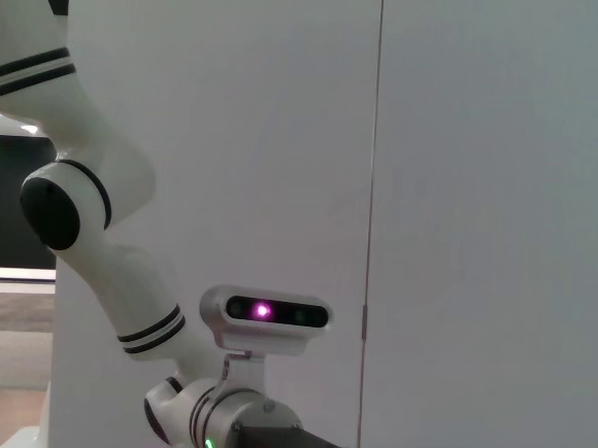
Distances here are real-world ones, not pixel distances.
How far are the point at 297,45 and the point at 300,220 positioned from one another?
208 millimetres

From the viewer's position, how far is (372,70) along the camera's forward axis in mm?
736

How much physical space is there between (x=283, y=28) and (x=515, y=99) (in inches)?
11.19

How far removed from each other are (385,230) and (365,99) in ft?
0.53

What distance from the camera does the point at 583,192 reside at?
77.2 cm

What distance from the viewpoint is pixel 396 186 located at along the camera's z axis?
759mm

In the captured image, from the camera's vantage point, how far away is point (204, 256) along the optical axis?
76.4 centimetres

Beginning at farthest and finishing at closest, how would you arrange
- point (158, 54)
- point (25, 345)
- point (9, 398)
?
point (25, 345)
point (9, 398)
point (158, 54)

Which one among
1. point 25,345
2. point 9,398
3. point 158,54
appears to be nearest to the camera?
point 158,54

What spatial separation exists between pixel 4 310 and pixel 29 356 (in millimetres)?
1472

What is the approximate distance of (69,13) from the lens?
0.72m

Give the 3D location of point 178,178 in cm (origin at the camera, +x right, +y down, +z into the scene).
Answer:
(-14.5, -5.5, 75.0)

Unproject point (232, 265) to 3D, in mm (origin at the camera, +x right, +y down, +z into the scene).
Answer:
(-82, 51, 765)

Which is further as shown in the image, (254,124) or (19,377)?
(19,377)

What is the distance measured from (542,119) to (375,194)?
215 millimetres

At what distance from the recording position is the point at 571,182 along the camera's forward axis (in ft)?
2.52

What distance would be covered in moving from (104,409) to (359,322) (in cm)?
33.0

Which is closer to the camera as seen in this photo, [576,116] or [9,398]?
[576,116]

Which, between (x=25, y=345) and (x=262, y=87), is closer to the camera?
(x=262, y=87)

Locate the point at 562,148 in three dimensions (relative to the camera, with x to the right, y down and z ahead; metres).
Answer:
(0.316, -0.091, 0.758)

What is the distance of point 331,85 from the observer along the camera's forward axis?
2.422 feet

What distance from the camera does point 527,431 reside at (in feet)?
2.63

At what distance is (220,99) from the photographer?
73.9cm
